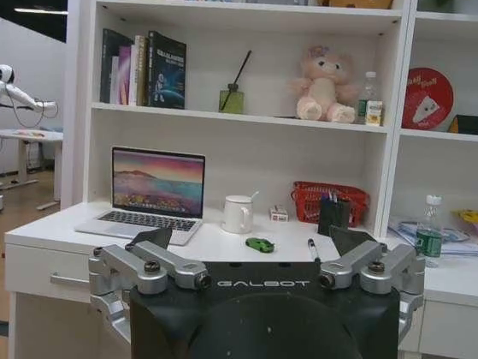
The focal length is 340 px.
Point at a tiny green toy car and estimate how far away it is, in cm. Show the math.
Location: (262, 245)
Edges: (248, 238), (273, 250)
Size in pixels = sqrt((273 - 248)**2 + (250 - 238)**2) = 28 px
True size ~ 7.4 cm
Distance = focal length * true size / size in pixels = 340 * 7.4 / 28 = 89.9 cm
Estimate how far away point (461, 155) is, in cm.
122.0
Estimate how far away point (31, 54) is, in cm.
511.6
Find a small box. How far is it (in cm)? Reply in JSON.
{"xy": [278, 213], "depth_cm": 114.7}
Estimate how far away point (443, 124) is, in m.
1.200
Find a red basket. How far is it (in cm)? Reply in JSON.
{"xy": [306, 194], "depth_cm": 111.8}
